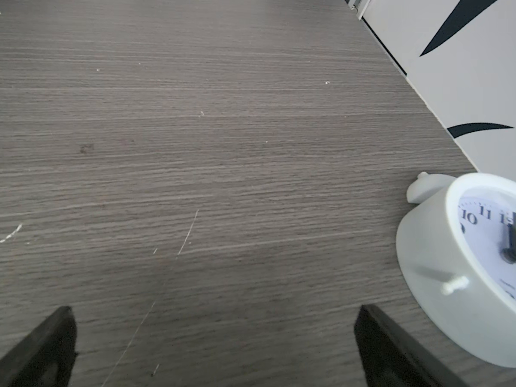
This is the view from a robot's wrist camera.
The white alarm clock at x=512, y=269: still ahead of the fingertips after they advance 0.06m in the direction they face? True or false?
false
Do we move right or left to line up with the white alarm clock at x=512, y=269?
Right, as far as I can tell.
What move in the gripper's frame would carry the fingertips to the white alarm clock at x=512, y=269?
Move the gripper 0.150m to the right, 0.026m down and 0.043m forward.
